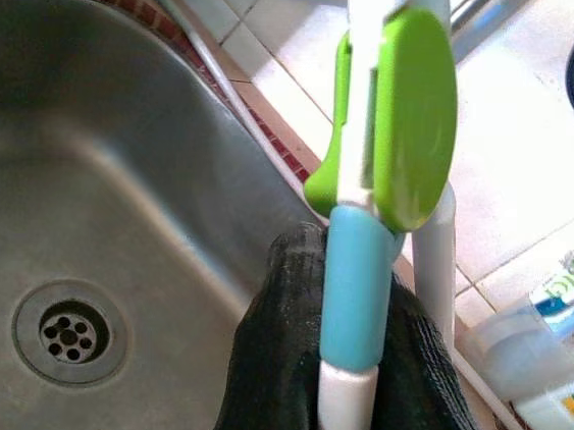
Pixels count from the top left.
In the real scene, the spot at (152, 236) and the spot at (285, 368) are separated by 373 mm, point to point.
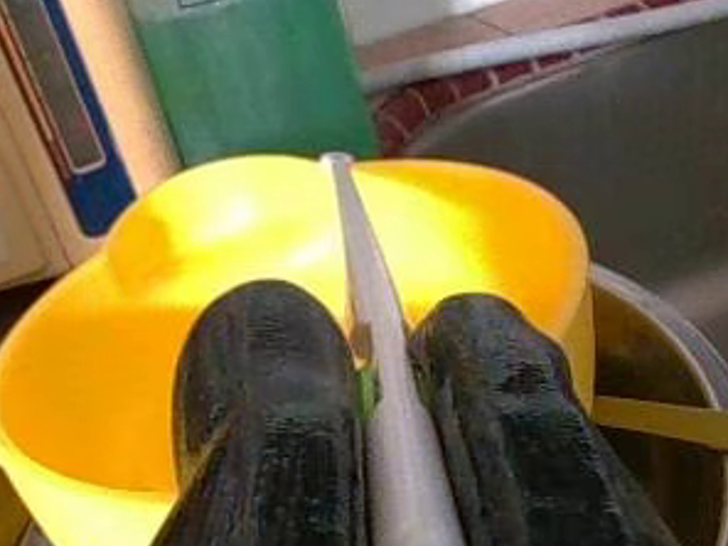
In the real scene, the spot at (77, 387) and the spot at (52, 234) are separated by 99 mm, point to point.
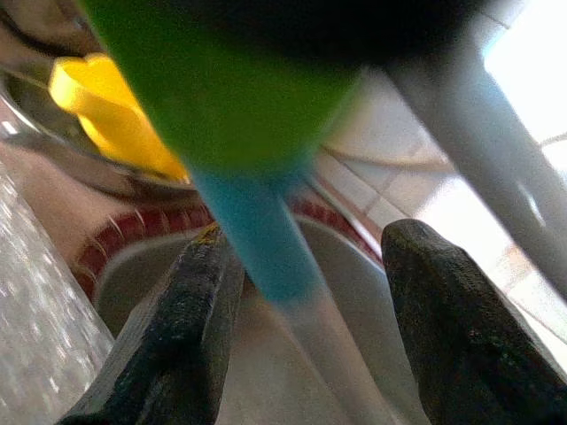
In the real scene, the spot at (537, 306) and the spot at (17, 289) are separated by 481 mm, point to point.
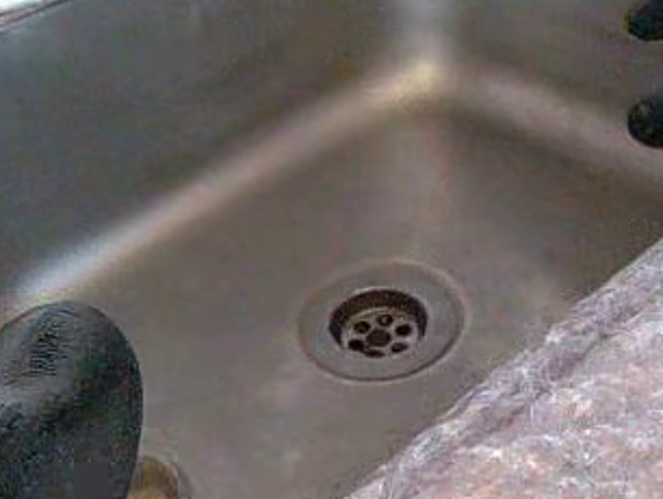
In the real scene, the spot at (217, 170) and the spot at (113, 417) are separated by 435 mm, point to point.
